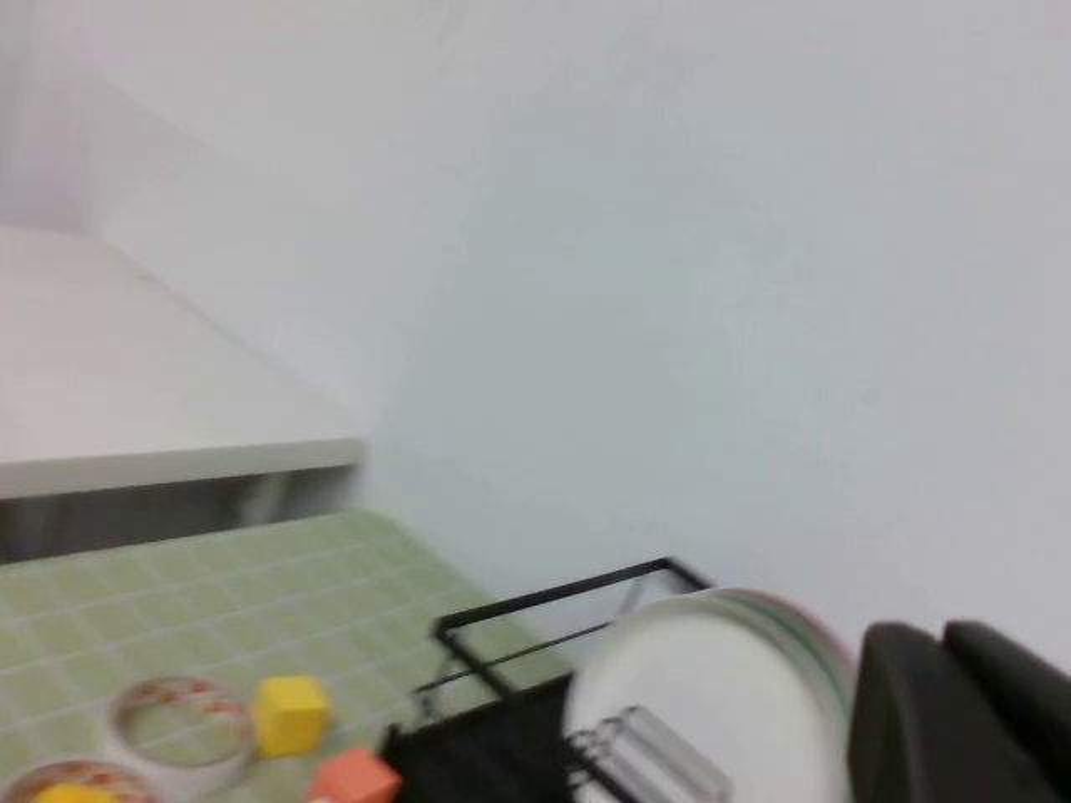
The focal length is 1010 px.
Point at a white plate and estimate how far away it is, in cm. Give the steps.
Position in the image: (705, 661)
Opposite edges: (703, 753), (761, 614)
Apparent span = √((761 - 703)² + (753 - 614)²) = 151 px
True span ≈ 9.9 cm
Depth = focal length · true span / apparent span = 1010 · 9.9 / 151 = 66.2 cm
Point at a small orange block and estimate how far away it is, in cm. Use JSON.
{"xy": [355, 777], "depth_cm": 59.1}
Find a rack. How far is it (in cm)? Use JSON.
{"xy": [504, 751], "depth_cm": 67.4}
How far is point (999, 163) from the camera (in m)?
0.658
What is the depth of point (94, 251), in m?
1.309
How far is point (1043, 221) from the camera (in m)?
0.644
